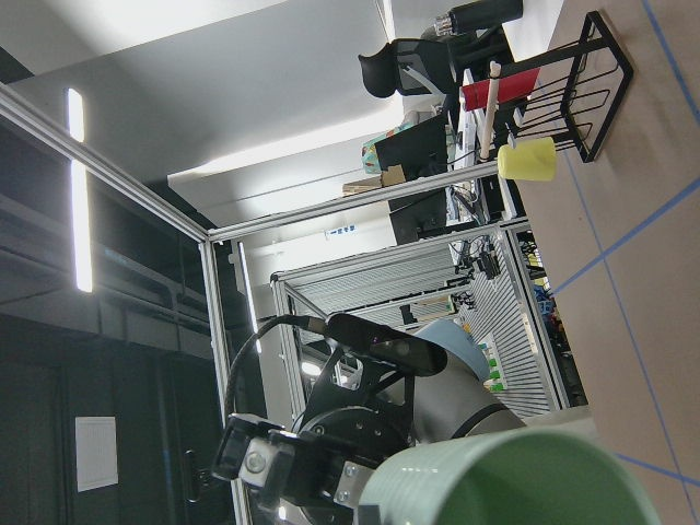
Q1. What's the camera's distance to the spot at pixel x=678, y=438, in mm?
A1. 826 mm

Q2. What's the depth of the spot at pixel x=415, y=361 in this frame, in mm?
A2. 345 mm

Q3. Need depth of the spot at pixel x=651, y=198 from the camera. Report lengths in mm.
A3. 733 mm

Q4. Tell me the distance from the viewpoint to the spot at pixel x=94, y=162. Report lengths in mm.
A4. 972 mm

